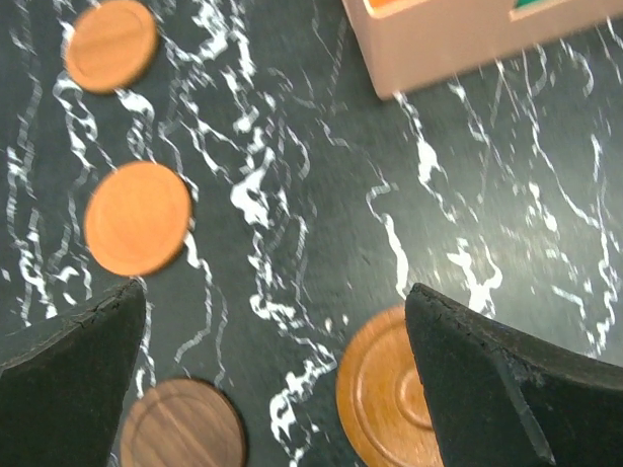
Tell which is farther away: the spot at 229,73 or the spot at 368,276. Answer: The spot at 229,73 is the more distant one.
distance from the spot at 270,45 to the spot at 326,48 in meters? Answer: approx 0.046 m
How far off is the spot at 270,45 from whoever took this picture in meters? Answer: The camera is 0.345 m from the spot at 270,45.
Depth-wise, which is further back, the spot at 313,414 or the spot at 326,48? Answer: The spot at 326,48 is further away.
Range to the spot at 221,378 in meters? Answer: It's 0.294 m away.
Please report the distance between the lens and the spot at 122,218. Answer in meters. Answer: Its depth is about 0.329 m.
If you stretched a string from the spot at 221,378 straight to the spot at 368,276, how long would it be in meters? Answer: I'd say 0.121 m.
